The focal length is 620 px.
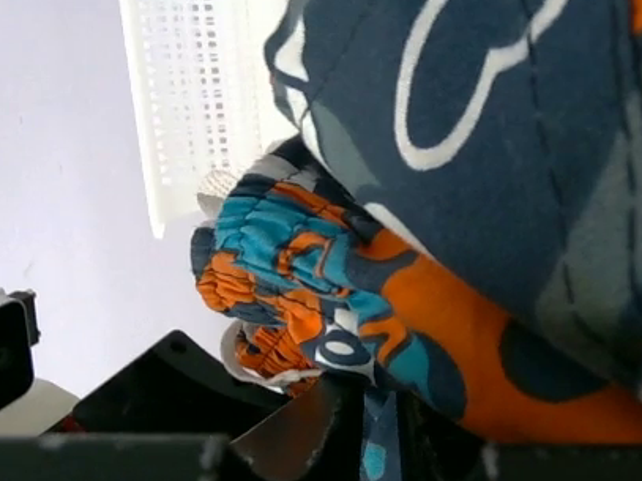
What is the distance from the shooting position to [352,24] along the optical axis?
82 mm

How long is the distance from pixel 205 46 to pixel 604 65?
0.546m

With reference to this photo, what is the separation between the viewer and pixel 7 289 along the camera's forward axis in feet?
2.684

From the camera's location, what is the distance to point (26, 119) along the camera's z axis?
0.798 metres

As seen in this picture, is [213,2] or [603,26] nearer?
[603,26]

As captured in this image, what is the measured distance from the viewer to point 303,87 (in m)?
0.092

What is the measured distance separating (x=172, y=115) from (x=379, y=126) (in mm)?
511

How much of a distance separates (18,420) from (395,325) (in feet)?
0.667

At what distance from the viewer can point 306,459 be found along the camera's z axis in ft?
0.222

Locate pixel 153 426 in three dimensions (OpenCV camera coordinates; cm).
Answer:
(-6.9, 7.7, 25.9)

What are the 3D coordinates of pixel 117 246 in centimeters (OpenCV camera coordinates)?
(-27.0, 1.0, 84.7)

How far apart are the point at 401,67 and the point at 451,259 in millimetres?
25

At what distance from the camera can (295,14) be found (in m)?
0.090

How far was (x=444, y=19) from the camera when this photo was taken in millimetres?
73

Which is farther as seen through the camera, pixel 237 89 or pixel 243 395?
pixel 237 89

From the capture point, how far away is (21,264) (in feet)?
2.691

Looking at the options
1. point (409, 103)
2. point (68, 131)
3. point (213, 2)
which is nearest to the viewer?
point (409, 103)

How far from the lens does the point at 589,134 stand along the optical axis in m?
0.062

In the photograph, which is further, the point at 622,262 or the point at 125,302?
the point at 125,302

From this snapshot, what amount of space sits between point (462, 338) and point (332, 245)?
1.19 inches

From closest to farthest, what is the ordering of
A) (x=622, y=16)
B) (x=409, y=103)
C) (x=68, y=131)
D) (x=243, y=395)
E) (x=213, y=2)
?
(x=622, y=16) < (x=409, y=103) < (x=243, y=395) < (x=213, y=2) < (x=68, y=131)

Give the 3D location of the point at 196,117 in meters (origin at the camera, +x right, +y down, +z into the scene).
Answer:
(-0.112, -0.110, 0.574)

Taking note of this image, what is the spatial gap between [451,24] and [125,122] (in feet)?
2.659
